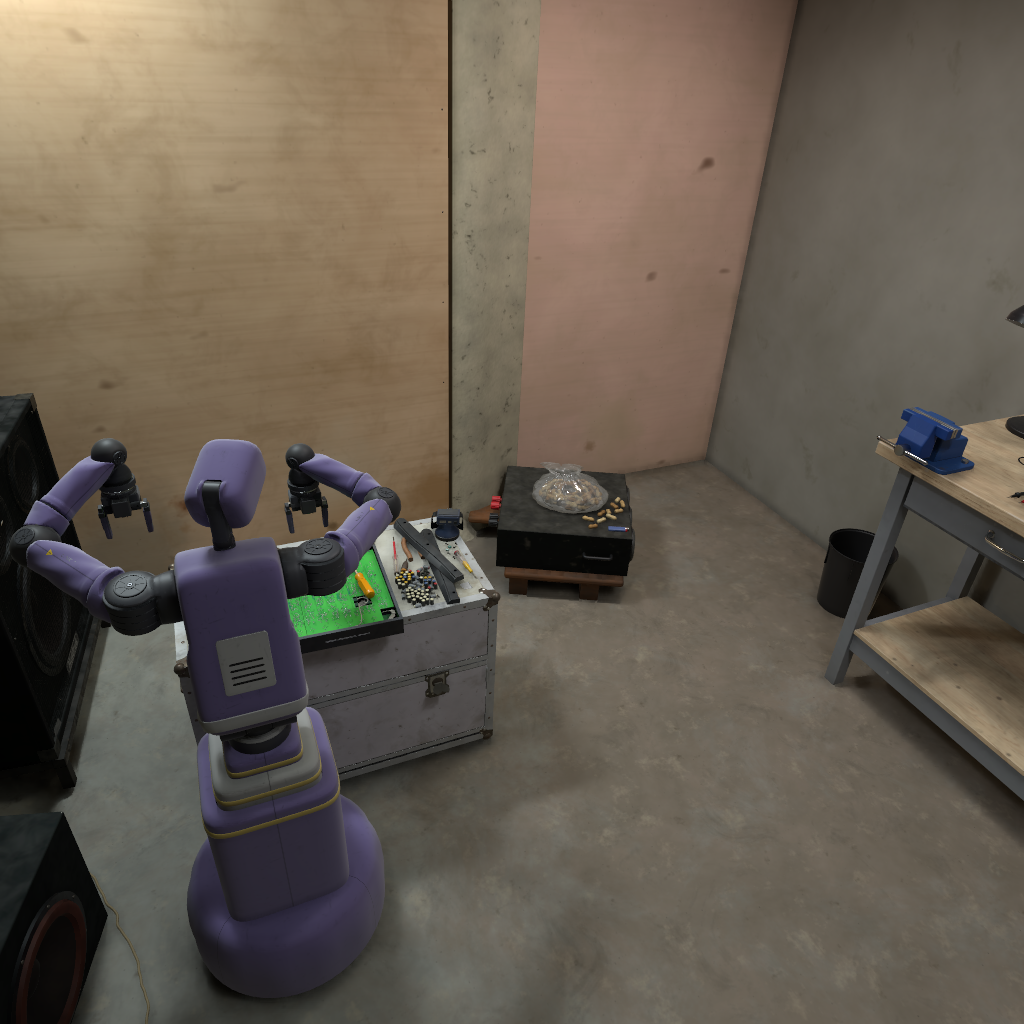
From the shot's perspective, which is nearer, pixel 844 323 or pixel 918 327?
pixel 918 327

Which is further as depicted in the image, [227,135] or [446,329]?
[446,329]

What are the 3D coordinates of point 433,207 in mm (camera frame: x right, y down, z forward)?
(-258, -1001, 2445)

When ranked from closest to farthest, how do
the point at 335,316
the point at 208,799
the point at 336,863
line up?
1. the point at 208,799
2. the point at 336,863
3. the point at 335,316

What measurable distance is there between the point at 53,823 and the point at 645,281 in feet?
9.115

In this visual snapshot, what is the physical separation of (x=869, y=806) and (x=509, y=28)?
2539mm

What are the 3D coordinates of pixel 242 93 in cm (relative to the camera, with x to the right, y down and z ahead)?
(-75.1, -116.6, 207.0)

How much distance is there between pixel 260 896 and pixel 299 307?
1.721m

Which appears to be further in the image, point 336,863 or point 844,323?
point 844,323

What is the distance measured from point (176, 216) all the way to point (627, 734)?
2034mm

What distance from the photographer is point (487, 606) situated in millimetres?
1951

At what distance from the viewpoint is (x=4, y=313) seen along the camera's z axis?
6.872ft

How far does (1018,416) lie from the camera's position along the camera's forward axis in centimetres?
223.0

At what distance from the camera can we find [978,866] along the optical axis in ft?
6.399

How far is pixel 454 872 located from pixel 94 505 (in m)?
1.661

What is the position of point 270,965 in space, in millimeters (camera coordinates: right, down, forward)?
(-497, 932, 1528)

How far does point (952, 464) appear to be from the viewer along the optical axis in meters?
1.946

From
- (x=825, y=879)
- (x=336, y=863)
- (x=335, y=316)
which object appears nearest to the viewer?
(x=336, y=863)

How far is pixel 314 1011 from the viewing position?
1.591m

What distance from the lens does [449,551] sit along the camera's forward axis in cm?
210.9

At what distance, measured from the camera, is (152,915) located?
5.740 ft

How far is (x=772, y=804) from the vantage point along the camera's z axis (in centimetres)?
208.6

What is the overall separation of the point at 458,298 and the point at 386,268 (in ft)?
0.939
